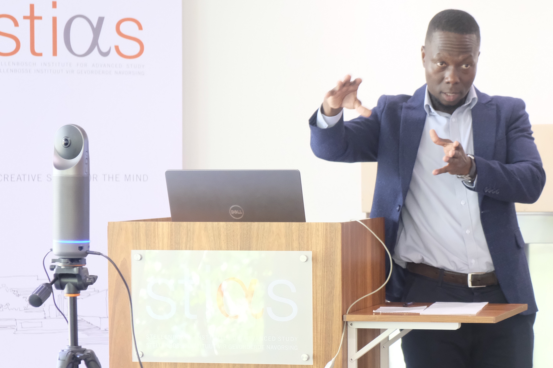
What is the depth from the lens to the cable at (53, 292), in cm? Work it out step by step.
Edges: (50, 248), (67, 324)
True size parallel to the image plane ~ 15.7 cm
Size in pixels = sqrt((67 - 50)**2 + (324 - 248)**2) = 78 px
Focal length ~ 1270 px
Distance = focal length * true size / size in pixels = 1270 * 15.7 / 78 = 255.6 cm
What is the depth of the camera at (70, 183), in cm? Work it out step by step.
Edges: (71, 124), (70, 258)
True size parallel to the image plane ~ 26.9 cm
Size in pixels = sqrt((71 - 70)**2 + (258 - 124)**2) = 134 px
Distance = focal length * true size / size in pixels = 1270 * 26.9 / 134 = 254.9 cm
